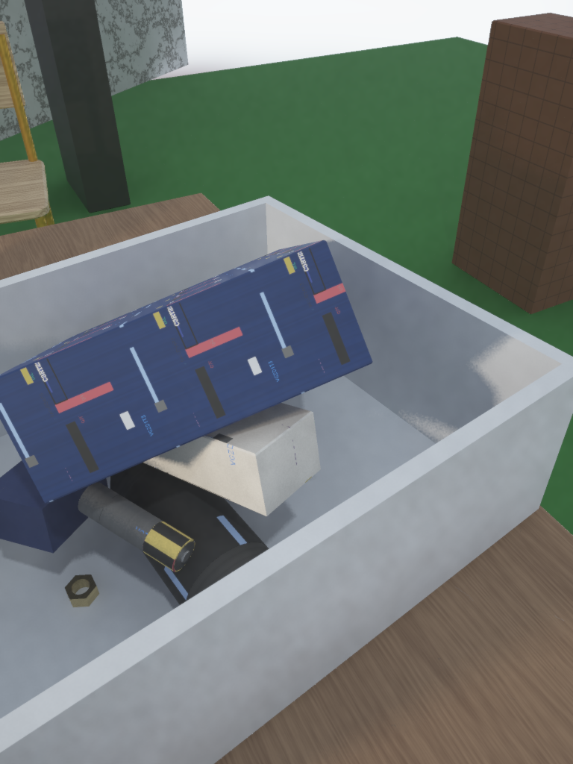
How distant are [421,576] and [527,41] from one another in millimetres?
1909

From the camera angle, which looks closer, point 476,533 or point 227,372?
point 227,372

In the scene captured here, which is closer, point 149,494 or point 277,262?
point 277,262

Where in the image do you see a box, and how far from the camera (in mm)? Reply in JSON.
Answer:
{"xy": [180, 368], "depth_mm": 295}

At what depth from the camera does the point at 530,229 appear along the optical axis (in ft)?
6.591

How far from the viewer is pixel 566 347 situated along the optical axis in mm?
1981

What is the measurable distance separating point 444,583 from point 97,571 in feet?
0.691

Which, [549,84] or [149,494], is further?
[549,84]

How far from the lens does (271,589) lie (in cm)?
25.5

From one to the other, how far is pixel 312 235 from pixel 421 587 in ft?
0.883

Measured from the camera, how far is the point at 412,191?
2947 mm

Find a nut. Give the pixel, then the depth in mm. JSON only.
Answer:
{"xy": [80, 584], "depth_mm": 376}

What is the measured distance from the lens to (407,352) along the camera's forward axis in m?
0.453

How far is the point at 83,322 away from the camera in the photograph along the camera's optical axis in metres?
0.476

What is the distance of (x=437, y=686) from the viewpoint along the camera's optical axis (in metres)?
0.335

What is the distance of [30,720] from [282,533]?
216 millimetres

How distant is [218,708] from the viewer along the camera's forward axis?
27.9 cm

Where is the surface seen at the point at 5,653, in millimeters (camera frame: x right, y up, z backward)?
(-154, -148, -348)

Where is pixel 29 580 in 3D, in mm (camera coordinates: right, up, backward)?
(-155, -120, -383)
